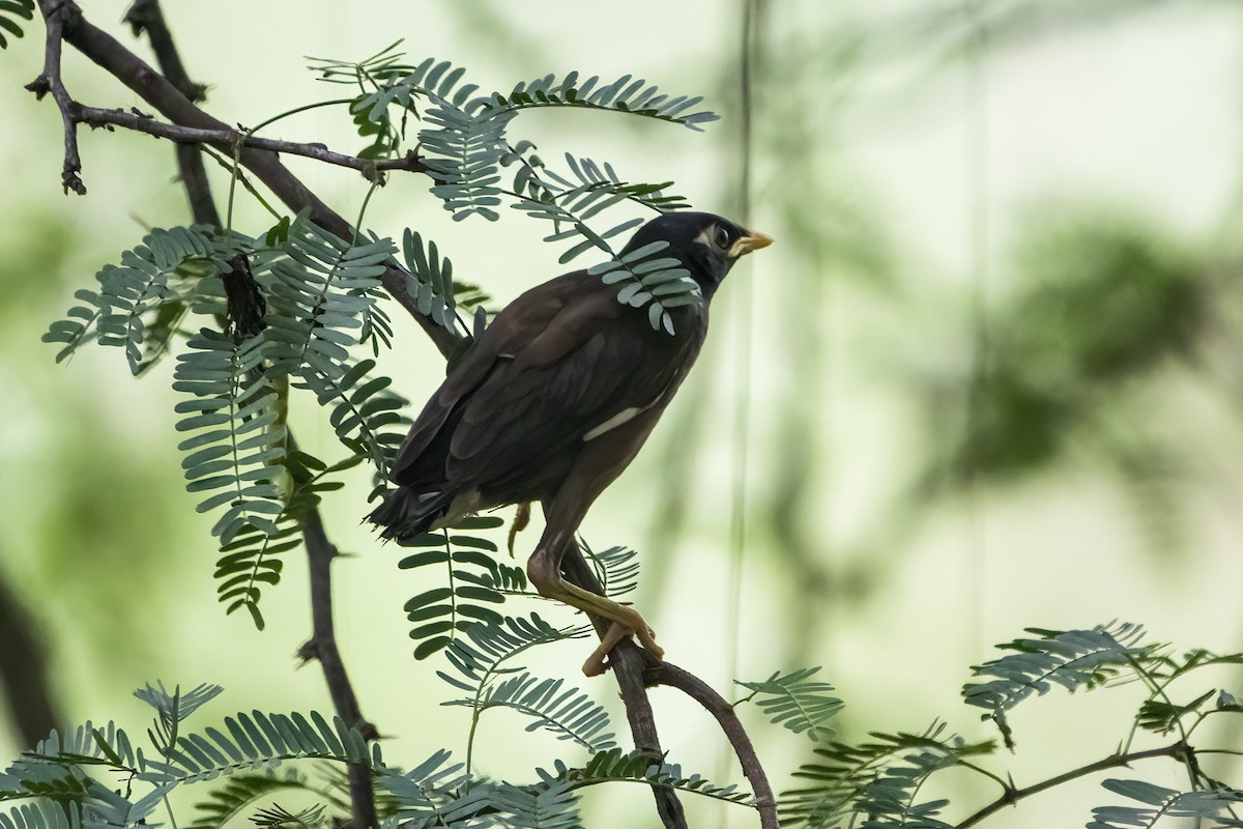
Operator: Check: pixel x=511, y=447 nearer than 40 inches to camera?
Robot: yes
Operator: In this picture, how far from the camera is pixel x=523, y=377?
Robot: 29.1 inches
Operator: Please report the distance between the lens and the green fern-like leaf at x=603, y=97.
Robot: 26.6 inches
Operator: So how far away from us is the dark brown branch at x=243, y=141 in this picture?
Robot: 26.8 inches
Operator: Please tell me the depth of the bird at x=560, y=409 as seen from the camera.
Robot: 29.3 inches
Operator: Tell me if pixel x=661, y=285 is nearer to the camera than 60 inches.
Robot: yes
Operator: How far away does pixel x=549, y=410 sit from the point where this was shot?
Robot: 29.2 inches
